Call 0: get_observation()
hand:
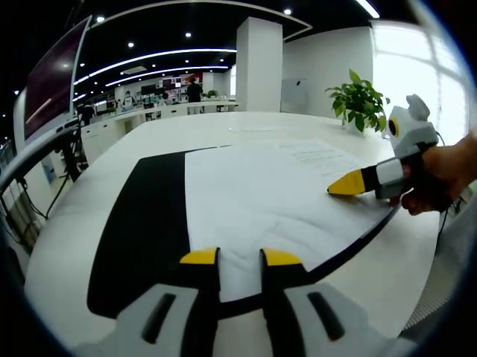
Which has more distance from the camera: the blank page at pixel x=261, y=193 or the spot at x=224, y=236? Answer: blank page at pixel x=261, y=193
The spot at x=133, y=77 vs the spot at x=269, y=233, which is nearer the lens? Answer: spot at x=269, y=233
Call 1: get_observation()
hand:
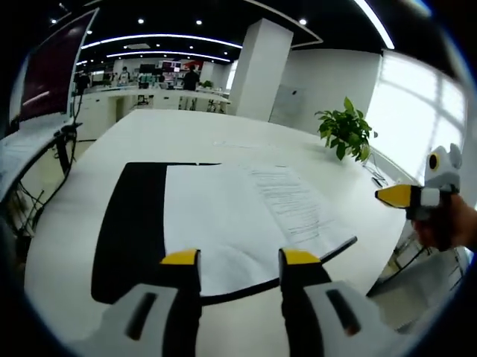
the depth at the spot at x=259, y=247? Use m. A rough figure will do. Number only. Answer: 0.22
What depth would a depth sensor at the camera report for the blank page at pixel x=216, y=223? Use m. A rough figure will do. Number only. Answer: 0.24
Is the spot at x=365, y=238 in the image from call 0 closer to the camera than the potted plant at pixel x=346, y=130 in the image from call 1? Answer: yes
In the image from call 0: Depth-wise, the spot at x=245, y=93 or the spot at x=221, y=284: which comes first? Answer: spot at x=221, y=284
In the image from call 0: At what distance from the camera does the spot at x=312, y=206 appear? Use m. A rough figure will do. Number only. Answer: 0.16
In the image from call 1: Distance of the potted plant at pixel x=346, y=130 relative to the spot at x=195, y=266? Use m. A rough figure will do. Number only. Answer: 0.93
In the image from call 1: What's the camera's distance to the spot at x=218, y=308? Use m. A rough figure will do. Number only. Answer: 0.13
